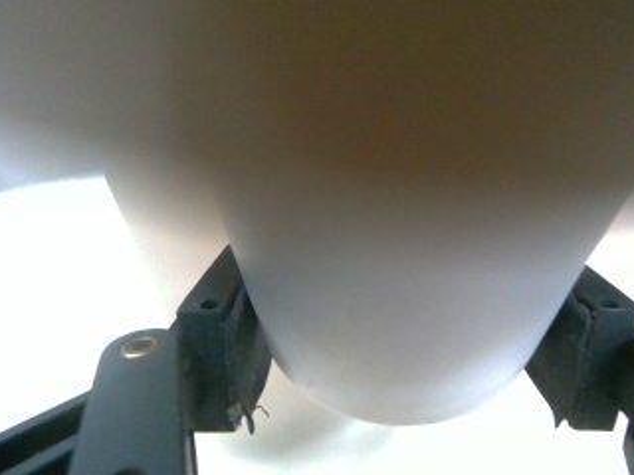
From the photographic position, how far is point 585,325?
0.228 ft

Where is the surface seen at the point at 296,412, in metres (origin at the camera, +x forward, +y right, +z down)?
(0.181, -0.008, 0.073)

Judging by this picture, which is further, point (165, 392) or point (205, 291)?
point (205, 291)

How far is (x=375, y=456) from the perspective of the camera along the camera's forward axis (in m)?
0.176

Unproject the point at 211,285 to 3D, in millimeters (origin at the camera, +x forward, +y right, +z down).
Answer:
(83, -20, 9)

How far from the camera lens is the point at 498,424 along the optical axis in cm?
18.9

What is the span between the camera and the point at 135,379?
0.207 feet

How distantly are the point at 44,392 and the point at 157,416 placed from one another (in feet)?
0.770

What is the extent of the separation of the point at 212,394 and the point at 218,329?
1.3cm

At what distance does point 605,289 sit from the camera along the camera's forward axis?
0.241 ft

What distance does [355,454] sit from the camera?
17.7cm

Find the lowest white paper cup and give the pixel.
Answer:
(405, 297)

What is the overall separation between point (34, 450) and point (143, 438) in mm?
24

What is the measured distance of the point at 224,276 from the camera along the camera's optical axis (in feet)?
0.281

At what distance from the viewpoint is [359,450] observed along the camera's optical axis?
0.586 feet

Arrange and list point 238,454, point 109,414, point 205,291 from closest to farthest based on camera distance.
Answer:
point 109,414 → point 205,291 → point 238,454

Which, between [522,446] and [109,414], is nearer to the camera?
[109,414]

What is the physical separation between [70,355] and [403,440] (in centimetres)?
19.1
